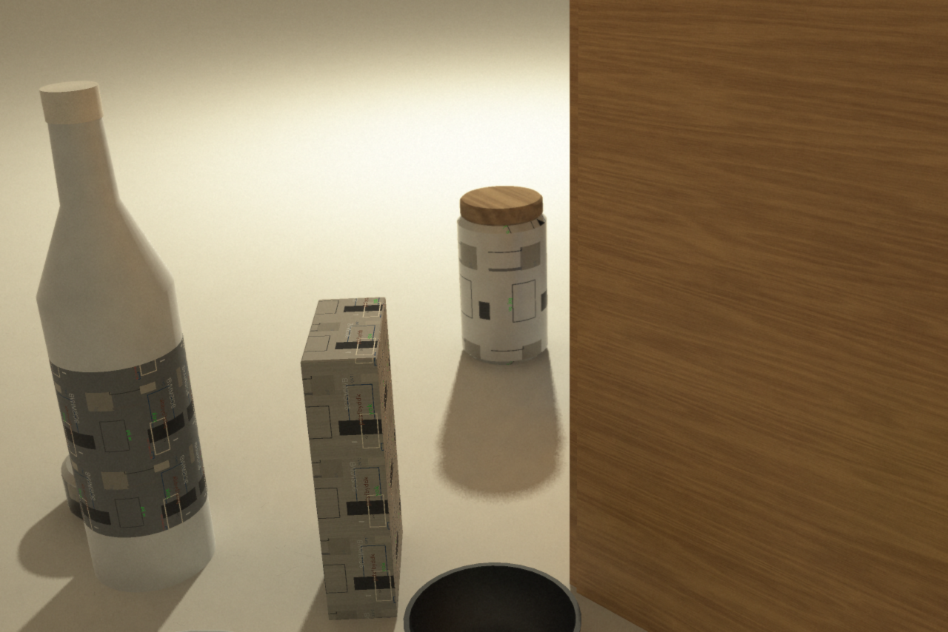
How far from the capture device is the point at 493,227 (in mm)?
873

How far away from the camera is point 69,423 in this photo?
2.010ft

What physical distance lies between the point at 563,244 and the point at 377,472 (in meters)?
0.666

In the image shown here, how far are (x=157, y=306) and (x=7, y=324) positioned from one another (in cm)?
53.2

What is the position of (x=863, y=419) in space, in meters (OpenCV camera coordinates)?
(0.169, 0.045, 0.460)

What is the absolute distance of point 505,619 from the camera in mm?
604

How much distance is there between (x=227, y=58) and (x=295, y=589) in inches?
80.41

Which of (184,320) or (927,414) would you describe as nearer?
(927,414)

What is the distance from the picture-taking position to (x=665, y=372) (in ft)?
1.745

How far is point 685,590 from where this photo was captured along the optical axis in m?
0.569

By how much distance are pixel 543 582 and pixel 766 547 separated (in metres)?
0.136

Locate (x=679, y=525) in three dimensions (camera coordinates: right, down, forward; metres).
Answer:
(0.108, 0.110, 0.557)

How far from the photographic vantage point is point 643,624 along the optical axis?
0.600 m

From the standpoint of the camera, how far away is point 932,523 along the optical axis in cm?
45.1

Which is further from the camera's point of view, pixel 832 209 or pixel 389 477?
pixel 389 477

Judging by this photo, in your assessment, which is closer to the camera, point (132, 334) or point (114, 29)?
point (132, 334)

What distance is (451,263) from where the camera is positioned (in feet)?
3.808

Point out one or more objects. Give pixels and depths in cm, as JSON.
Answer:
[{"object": "jar", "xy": [503, 274], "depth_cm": 88.4}, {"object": "bottle", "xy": [119, 365], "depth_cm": 59.1}]
